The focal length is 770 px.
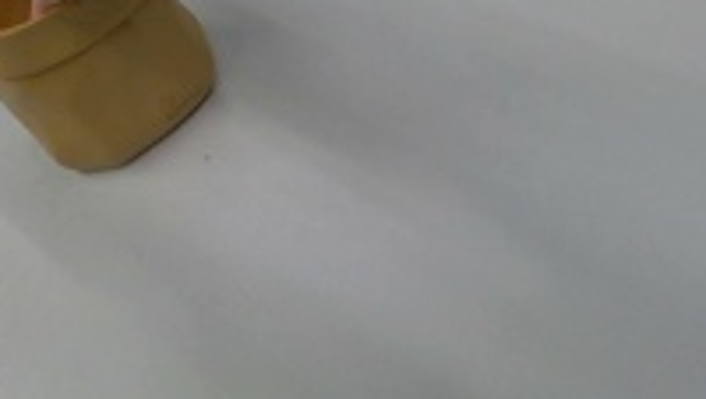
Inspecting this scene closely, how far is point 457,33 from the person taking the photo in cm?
31.2

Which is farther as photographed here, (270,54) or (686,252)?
(270,54)

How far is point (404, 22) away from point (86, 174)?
0.14 m

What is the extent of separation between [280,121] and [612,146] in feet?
0.39

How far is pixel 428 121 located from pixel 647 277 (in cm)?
9.2

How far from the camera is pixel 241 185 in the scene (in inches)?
11.18

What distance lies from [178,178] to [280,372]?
9.2 centimetres

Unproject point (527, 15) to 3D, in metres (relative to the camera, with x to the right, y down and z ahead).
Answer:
(0.069, -0.073, 0.311)

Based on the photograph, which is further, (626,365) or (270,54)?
(270,54)

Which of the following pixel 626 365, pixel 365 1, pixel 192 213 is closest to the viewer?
pixel 626 365

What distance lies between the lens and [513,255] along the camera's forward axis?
0.821ft

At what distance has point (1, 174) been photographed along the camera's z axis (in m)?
0.31

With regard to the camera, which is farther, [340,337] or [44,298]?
[44,298]

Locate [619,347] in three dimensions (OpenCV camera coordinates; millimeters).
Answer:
(75, 42, 228)

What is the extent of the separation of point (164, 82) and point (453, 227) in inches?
4.71

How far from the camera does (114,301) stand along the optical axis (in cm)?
26.3

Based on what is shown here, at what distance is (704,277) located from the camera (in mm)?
237

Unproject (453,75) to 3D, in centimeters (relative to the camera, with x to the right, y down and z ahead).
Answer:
(3.8, -4.8, 29.9)

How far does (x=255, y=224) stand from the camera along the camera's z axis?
27.3 centimetres

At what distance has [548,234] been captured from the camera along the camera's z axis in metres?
0.25

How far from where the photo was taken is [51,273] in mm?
274

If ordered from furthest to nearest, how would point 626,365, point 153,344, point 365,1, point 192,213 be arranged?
point 365,1 → point 192,213 → point 153,344 → point 626,365

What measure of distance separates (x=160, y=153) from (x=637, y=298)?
0.584 feet
